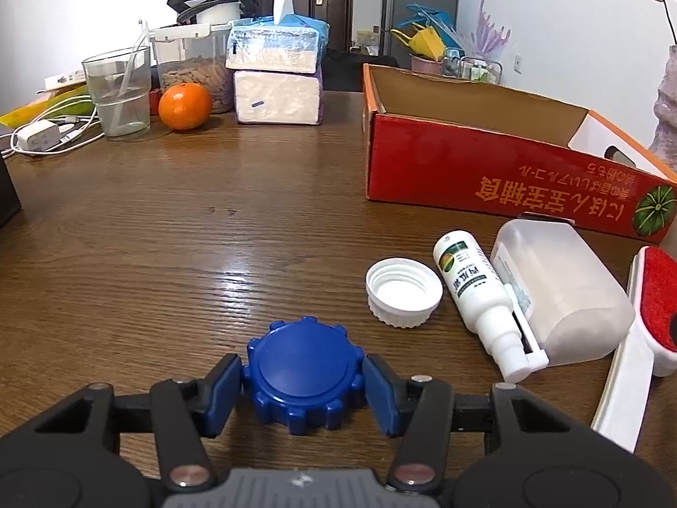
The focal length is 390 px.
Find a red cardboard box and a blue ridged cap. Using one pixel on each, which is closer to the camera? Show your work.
Red cardboard box: at (502, 177), depth ≈ 26.2 cm
Blue ridged cap: at (302, 372), depth ≈ 14.6 cm
Comparison: 14.6 < 26.2
Answer: blue ridged cap
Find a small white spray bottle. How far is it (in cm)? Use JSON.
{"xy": [484, 303], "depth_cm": 17.7}
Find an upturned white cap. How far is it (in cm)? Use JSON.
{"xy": [403, 292], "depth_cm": 20.0}
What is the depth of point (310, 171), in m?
0.334
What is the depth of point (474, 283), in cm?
18.6
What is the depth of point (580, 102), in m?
1.045
